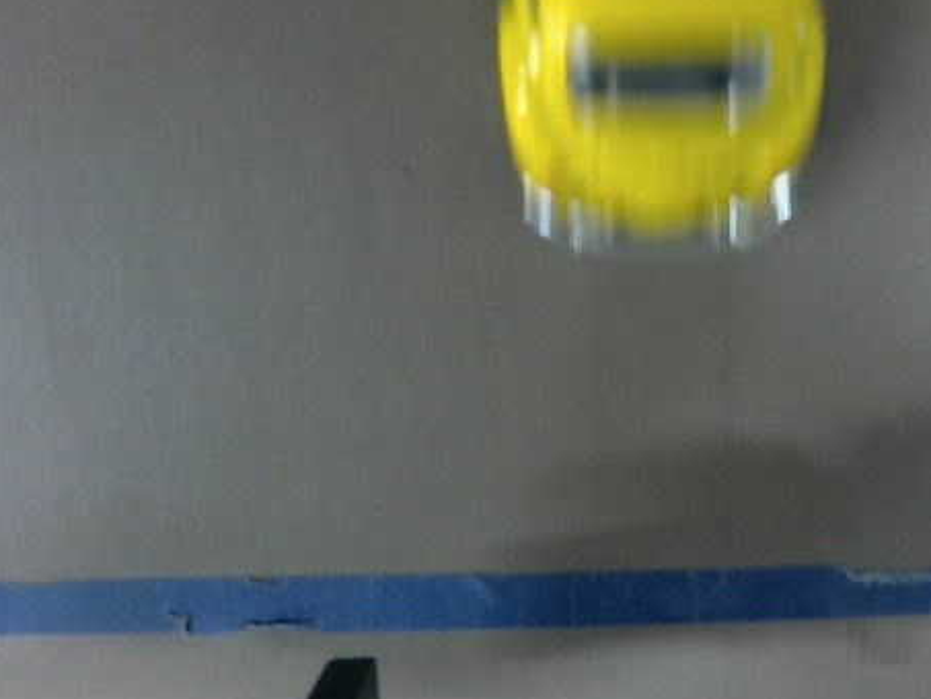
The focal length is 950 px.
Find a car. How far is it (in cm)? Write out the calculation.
Pixel: (662, 25)
Endpoints: (500, 47), (825, 47)
Apparent span = 825 - 500 = 325 px
Actual span: about 4.6 cm
Distance from the camera = focal length * actual span / apparent span = 950 * 4.6 / 325 = 13.4 cm
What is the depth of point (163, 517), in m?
0.167
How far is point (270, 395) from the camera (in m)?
0.164
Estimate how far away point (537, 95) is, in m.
0.130
